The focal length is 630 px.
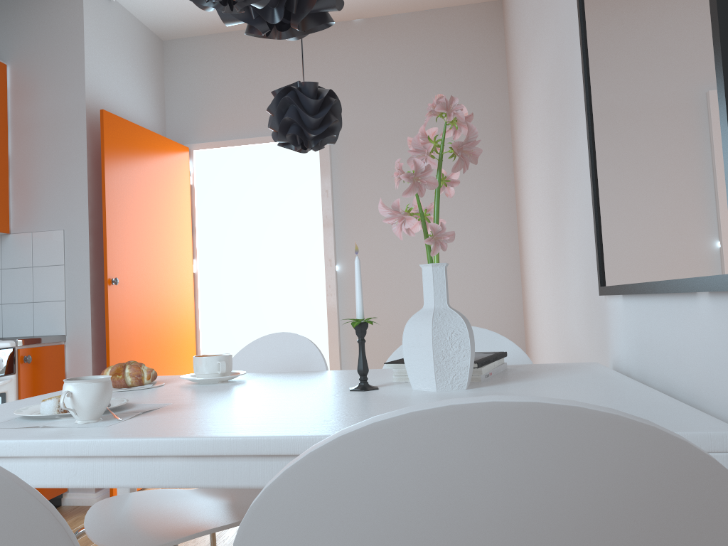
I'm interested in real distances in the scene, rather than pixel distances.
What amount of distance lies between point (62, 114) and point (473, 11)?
247 centimetres

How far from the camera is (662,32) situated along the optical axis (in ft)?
3.19

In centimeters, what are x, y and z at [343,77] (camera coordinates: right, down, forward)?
(-1, -120, 402)

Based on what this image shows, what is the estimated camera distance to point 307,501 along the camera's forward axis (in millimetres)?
472

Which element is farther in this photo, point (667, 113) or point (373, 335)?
point (373, 335)

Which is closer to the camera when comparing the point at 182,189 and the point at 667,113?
the point at 667,113

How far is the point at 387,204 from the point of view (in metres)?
3.92

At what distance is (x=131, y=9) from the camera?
381cm

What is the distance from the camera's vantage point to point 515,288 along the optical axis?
3.75 metres

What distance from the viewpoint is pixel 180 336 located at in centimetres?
387

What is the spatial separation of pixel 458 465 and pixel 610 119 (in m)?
1.10

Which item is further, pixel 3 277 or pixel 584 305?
pixel 3 277

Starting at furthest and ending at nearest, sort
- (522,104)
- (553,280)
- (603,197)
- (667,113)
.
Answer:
(522,104) → (553,280) → (603,197) → (667,113)

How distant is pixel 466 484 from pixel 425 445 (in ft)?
0.13

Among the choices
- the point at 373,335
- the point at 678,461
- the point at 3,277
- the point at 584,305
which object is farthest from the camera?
the point at 373,335

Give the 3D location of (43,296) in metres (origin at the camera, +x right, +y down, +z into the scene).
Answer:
(-1.58, 0.16, 3.30)

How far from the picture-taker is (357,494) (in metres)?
0.46

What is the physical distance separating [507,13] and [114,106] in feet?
7.51

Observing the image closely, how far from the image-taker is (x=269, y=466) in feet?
2.74

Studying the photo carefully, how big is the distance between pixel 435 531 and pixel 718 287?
1.84ft

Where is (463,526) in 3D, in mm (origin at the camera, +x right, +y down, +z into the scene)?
(86, 188, 455)

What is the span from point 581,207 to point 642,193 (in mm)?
643

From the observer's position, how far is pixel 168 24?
4036 mm
